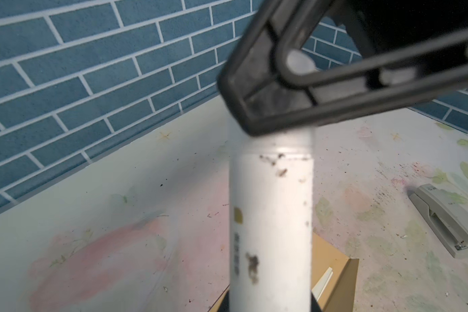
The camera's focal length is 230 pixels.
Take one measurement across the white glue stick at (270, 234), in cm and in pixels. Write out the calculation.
Physical span ~ 2.2 cm
Edge pixels: (229, 234), (311, 234)
Span in the image = 311 - 229 = 82 px
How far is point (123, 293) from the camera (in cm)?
29.3
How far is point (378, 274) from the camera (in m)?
0.312
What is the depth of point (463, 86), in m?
0.046
